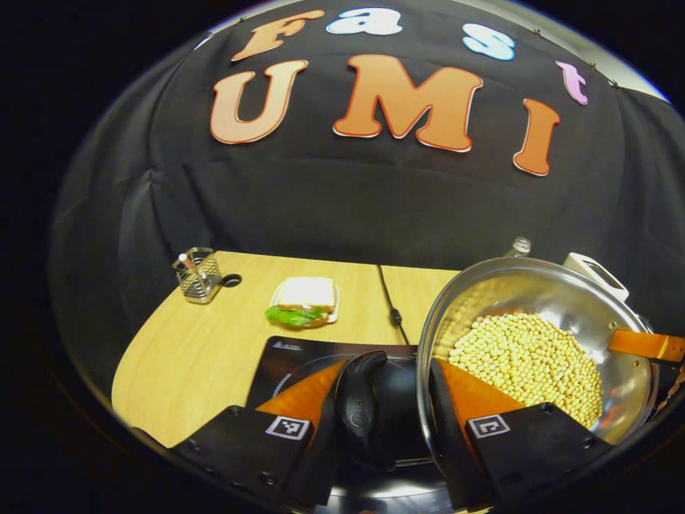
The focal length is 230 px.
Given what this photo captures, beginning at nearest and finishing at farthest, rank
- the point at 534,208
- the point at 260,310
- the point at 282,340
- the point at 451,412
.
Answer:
the point at 451,412
the point at 282,340
the point at 260,310
the point at 534,208

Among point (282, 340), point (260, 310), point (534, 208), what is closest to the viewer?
point (282, 340)

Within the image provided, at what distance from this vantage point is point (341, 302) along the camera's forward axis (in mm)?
460

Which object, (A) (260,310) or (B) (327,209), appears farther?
(B) (327,209)

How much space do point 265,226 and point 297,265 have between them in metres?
0.179

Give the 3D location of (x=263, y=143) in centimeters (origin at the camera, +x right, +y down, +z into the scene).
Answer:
(-23.5, -35.0, 53.7)

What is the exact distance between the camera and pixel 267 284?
53.2cm

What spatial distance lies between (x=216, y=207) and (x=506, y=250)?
37.78 inches

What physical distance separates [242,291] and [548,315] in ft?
1.839

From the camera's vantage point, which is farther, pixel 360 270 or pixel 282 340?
pixel 360 270

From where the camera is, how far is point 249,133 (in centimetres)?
52.6

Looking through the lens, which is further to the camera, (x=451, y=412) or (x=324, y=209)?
(x=324, y=209)

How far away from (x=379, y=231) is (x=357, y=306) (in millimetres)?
268

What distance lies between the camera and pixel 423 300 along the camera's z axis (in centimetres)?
44.3

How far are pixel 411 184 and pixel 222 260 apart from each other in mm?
593

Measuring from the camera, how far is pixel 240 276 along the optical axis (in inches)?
21.66

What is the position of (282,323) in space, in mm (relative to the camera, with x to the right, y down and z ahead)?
(-120, 141, 413)

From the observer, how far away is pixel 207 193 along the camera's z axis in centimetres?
64.7

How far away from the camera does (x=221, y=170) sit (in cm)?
59.6

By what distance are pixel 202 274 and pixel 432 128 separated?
2.183 feet

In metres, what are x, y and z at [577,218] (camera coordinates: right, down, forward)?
(0.821, -0.166, 0.472)

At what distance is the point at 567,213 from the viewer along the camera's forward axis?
0.478m

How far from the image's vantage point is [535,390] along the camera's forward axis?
0.094 m
